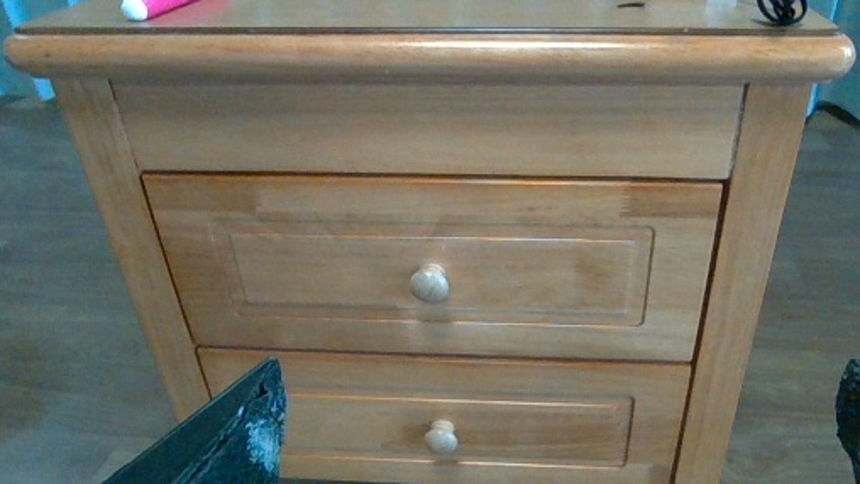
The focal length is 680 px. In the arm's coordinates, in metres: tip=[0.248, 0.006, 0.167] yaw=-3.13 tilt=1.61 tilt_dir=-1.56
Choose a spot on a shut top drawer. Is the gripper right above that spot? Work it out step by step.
Shut top drawer: at (544, 278)
Spot straight below the gripper: below the picture
Gap right in the picture ≈ 0.019 m
Gap up in the picture ≈ 0.306 m
Picture right, in the arm's axes = (cos(yaw), sin(yaw)) = (cos(-3.13), sin(-3.13)) = (-1.000, -0.012)
Picture up, in the arm's axes = (-sin(yaw), cos(yaw)) = (0.012, -1.000)
Move = gap right · picture right + gap up · picture up = 0.019 · (-1.000, -0.012) + 0.306 · (0.012, -1.000) = (-0.015, -0.306) m
Target = tip + move = (0.248, 0.006) + (-0.015, -0.306) = (0.233, -0.300) m
Length of the move = √((-0.015)² + (-0.306)²) = 0.306 m
Lined up (within 0.02 m)? 0.306 ≥ 0.02, so no
